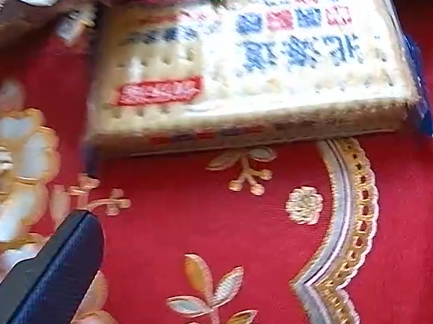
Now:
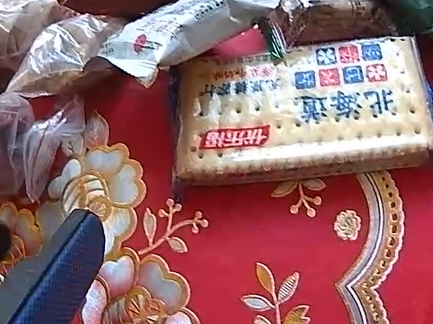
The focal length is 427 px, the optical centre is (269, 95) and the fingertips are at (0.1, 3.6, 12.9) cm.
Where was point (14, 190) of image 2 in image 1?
out of view
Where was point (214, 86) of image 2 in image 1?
[140, 33]
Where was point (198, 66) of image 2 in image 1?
[123, 13]
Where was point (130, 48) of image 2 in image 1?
out of view
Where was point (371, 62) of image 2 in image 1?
[332, 4]
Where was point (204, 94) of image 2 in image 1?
[126, 43]
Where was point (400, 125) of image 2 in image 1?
[369, 76]
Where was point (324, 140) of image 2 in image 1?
[271, 94]
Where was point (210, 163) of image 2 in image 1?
[127, 122]
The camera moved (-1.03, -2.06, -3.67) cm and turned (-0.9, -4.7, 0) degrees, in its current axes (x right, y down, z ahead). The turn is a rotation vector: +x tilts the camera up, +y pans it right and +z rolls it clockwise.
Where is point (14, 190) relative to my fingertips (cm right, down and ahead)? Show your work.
In image 1: out of view, so can't triangulate
Depth ≈ 17.3 cm
Right of the camera ≈ -12.2 cm
Down from the camera ≈ 4.5 cm
From the fingertips = (right, down, depth) - fingertips = (-12.2, 4.5, 17.3) - (0.1, 3.6, 12.9) = (-12.3, 0.9, 4.4) cm
Between the fingers? no
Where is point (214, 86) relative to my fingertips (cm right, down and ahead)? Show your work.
In image 1: (140, 33)
Lens distortion: small
With the camera's turn undone = (140, 33) rotated by (0.9, 4.7, 0) degrees = (177, 28)
Parallax in y = 28 - 86 = -58 px
Pixels from centre = 28 - 95 = -67 px
Depth = (focal length · move down - pixels from centre · move ahead) / parallax = (427 · (-2.06) - (-67) · (-3.67)) / (-58) = (-879.62 - 245.89) / (-58) = -1125.51 / (-58) = 19.4 cm
Right of the camera = (x - centre x) · depth / focal length = (214 - 269) · 19.4 / 427 = -2.5 cm
Down from the camera = (y - centre y) · depth / focal length = (86 - 95) · 19.4 / 427 = -0.4 cm
From the fingertips = (right, down, depth) - fingertips = (-2.5, -0.4, 19.4) - (0.1, 3.6, 12.9) = (-2.6, -4.0, 6.5) cm
Between the fingers? no
